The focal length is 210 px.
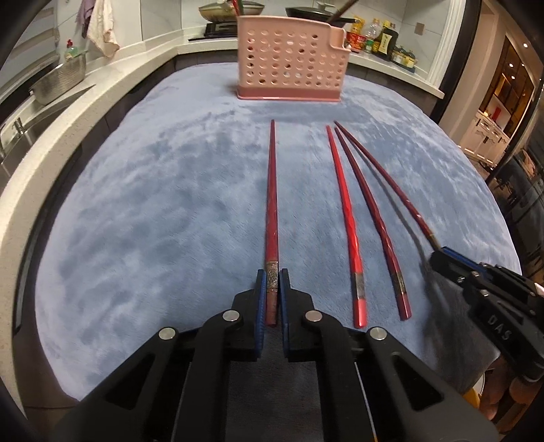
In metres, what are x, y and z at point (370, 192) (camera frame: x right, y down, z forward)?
(0.097, -0.028, 0.190)

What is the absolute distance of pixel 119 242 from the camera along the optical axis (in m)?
0.138

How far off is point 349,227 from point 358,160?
10.2 centimetres

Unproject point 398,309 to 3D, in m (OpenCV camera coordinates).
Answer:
(0.097, 0.068, 0.129)

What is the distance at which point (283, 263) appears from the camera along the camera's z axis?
146mm

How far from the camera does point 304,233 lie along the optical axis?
0.529 feet

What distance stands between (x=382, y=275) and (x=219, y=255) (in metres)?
0.125

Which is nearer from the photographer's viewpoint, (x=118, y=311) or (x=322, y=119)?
(x=118, y=311)

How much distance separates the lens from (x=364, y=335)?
0.063 metres

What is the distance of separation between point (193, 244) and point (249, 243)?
0.042 meters

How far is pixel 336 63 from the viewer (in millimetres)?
260

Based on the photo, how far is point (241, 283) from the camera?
0.136 m

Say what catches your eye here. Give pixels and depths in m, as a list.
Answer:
- pink perforated utensil holder [289, 66]: 0.260 m

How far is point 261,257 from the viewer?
0.483 feet

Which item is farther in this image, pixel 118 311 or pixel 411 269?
pixel 411 269

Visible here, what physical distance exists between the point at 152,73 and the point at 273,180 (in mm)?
558

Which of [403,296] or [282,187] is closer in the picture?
[403,296]

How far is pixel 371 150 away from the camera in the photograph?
0.236 metres
